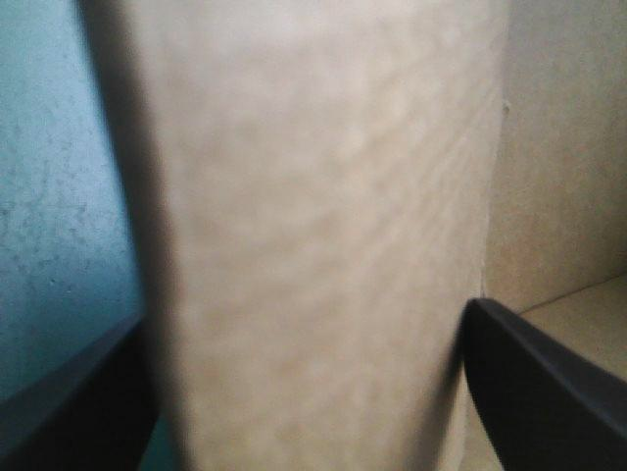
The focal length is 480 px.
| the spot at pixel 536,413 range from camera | 9cm |
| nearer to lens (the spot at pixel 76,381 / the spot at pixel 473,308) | The spot at pixel 76,381 |
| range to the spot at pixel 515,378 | 9cm |
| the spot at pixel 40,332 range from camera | 25cm |
